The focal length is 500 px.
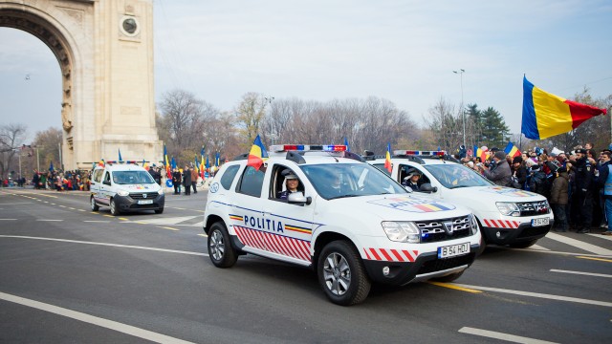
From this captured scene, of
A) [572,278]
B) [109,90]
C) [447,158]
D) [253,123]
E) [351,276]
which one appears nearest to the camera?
[351,276]

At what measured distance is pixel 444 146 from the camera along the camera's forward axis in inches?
2078

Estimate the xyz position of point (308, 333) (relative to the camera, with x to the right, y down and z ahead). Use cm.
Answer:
(2, 162, 500)

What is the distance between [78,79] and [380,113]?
45085mm

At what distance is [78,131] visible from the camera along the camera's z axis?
40.4 metres

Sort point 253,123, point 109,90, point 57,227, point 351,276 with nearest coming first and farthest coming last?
point 351,276, point 57,227, point 109,90, point 253,123

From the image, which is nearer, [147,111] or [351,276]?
[351,276]

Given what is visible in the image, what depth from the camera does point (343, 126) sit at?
7175 cm

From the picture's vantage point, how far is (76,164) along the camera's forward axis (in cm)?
4128

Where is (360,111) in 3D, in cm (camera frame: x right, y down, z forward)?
(802, -901, 7381)

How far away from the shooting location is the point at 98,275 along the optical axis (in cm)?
784

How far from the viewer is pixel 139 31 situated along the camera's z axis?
40.8 m

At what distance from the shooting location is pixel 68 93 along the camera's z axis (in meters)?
43.7

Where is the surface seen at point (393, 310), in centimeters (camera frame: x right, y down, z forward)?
(101, 159, 573)

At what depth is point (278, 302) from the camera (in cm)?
616

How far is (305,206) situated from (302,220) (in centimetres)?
18

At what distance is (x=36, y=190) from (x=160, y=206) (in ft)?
128

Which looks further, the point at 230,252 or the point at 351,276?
the point at 230,252

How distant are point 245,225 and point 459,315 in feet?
11.5

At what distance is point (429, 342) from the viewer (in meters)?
4.66

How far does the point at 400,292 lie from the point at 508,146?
1099 cm

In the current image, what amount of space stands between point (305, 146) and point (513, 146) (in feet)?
33.3

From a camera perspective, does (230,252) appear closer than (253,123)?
Yes
